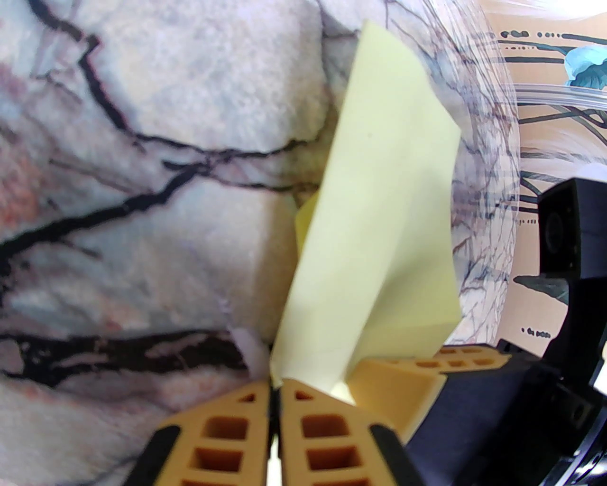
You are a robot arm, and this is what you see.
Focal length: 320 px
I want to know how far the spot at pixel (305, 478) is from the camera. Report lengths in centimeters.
Depth: 4.5 centimeters.
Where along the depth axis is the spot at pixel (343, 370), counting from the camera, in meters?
Estimated at 0.109 meters.
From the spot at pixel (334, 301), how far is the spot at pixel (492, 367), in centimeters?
Somewhere around 6.7 centimeters.
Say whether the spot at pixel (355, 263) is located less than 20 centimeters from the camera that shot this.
yes
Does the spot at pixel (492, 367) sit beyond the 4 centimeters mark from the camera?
yes
